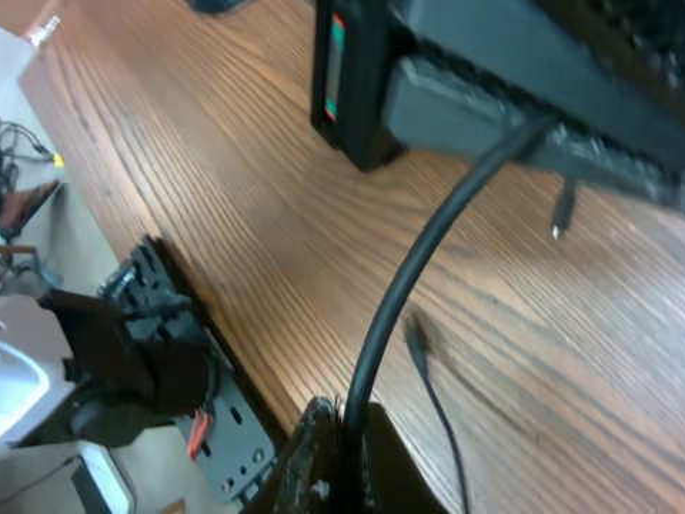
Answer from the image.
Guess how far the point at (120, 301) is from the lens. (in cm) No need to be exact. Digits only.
45

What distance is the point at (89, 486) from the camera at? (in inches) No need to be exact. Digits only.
59

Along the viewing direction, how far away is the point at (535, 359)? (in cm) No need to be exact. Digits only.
29

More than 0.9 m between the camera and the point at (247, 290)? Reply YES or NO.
NO.

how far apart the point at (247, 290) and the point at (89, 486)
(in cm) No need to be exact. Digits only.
149

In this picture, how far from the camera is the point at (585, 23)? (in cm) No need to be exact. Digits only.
8

